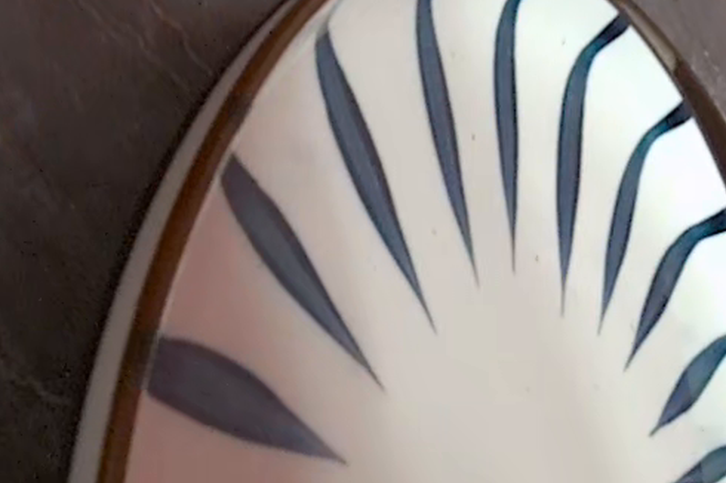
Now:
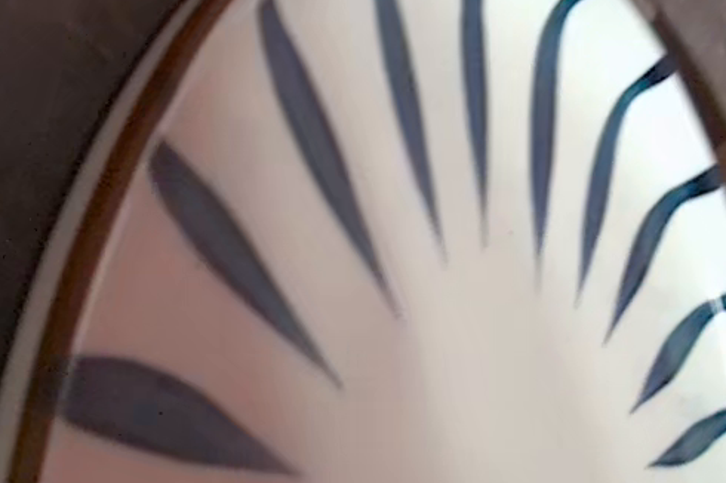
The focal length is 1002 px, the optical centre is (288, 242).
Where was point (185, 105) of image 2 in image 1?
[253, 126]
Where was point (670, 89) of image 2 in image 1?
[688, 132]
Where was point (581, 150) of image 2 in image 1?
[604, 186]
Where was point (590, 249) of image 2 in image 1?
[612, 278]
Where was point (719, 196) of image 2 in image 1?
out of view
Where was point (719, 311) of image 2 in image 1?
out of view
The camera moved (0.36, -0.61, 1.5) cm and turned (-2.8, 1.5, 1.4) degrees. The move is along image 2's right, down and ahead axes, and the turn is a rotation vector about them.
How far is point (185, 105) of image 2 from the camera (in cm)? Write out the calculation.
In image 1: (253, 126)
Lens distortion: small, but non-square pixels can throw off triangulation
Estimated depth ≈ 11.0 cm
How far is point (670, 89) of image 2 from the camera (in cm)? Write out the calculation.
In image 1: (688, 132)
Lens distortion: small, but non-square pixels can throw off triangulation
Estimated depth ≈ 20.5 cm
